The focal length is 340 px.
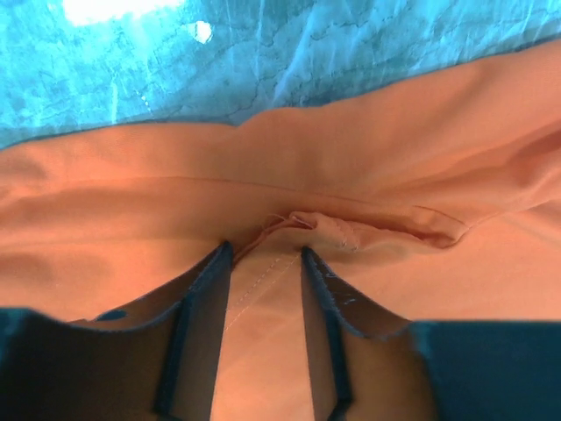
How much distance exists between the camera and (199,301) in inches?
3.56

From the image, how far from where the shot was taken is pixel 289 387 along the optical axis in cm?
21.6

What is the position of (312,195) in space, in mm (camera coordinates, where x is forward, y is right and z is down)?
(140, 14, -7)

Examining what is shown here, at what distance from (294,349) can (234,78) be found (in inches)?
5.80

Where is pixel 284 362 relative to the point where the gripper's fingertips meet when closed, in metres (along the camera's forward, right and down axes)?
(0.050, 0.009, 0.070)

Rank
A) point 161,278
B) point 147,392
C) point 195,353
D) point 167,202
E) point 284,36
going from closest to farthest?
point 147,392 → point 195,353 → point 284,36 → point 167,202 → point 161,278

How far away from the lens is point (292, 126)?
0.124 m

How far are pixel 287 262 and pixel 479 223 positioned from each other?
0.088 metres

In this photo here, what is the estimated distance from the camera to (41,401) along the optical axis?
0.122 feet

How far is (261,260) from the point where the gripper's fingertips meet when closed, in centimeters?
0.5

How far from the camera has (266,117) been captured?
0.122 meters

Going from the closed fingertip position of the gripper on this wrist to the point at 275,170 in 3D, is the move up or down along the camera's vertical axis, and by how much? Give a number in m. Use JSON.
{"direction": "up", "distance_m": 0.034}

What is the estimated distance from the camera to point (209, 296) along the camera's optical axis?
10.2 centimetres

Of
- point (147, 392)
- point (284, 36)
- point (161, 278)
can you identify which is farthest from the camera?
point (161, 278)

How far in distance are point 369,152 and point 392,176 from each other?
0.052 ft

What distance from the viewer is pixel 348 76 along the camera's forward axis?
0.119 m

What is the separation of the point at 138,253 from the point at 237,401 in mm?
131

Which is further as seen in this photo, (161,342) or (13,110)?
(13,110)

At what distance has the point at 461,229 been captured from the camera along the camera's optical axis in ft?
0.495

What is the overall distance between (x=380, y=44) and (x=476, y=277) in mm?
133

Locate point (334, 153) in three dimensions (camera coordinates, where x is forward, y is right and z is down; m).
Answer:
(0.129, 0.021, -0.022)

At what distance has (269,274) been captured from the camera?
15.8 centimetres

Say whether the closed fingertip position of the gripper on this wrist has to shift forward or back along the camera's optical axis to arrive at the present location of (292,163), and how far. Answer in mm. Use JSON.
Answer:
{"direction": "back", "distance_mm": 19}

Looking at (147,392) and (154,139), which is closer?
(147,392)

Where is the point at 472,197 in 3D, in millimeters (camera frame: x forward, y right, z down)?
(142, 80, -6)

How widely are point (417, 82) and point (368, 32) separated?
0.025 metres

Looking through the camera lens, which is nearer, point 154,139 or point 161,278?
point 154,139
